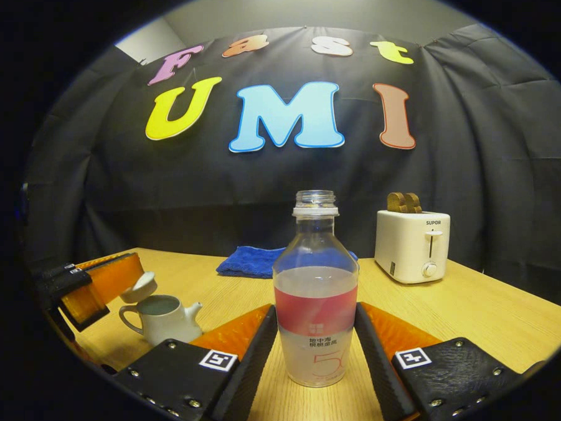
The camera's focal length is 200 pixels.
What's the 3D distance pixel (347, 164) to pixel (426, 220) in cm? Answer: 33.2 cm.
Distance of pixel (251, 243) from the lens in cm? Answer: 62.8 cm.
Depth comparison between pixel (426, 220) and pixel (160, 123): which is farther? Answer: Pixel (160, 123).
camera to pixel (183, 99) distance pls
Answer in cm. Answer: 64.6 cm.
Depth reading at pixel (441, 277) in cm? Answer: 29.8 cm.
